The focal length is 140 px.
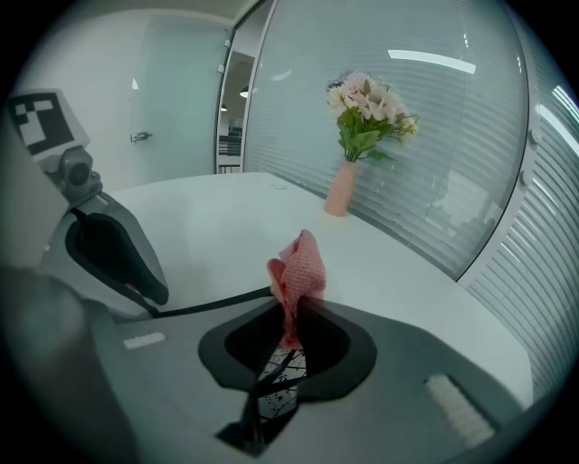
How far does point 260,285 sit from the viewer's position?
0.139 meters

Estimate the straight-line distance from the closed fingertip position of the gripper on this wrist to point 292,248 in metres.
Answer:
0.038

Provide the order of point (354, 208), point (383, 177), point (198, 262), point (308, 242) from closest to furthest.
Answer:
point (308, 242), point (198, 262), point (383, 177), point (354, 208)

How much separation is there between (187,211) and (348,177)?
33.6 centimetres

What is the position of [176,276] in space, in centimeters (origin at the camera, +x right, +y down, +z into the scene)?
(-12.7, 5.3, 12.2)

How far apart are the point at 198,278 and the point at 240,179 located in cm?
38.5

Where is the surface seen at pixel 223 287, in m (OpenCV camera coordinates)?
(-0.069, 0.061, 0.127)

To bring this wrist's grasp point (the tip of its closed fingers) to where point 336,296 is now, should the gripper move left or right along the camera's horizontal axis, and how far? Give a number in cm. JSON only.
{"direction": "right", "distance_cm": 5.9}

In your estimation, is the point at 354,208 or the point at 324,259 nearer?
the point at 324,259

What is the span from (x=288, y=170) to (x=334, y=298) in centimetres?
51.0

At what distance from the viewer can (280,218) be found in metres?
0.261

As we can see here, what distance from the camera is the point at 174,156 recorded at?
1062mm

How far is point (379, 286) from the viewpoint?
159 mm

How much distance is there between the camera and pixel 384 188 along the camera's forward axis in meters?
0.294

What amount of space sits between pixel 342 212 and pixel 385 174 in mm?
147

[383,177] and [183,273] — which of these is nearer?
[183,273]

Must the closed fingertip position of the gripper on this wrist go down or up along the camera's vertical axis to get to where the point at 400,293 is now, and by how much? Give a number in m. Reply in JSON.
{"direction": "down", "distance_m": 0.038}

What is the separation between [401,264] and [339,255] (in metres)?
0.130

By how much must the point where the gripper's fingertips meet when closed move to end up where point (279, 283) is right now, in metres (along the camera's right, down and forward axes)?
(-0.002, -0.011, -0.005)

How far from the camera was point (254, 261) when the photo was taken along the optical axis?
164mm

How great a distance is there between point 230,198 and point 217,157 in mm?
1487

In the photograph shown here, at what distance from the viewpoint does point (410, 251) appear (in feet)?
0.825

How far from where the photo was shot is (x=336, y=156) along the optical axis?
0.369m

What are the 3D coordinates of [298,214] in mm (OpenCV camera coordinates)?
(16, -32, 290)

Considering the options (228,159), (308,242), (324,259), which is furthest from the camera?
(228,159)

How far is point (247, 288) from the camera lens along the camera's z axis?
13.2 cm

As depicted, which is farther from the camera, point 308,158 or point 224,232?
point 308,158
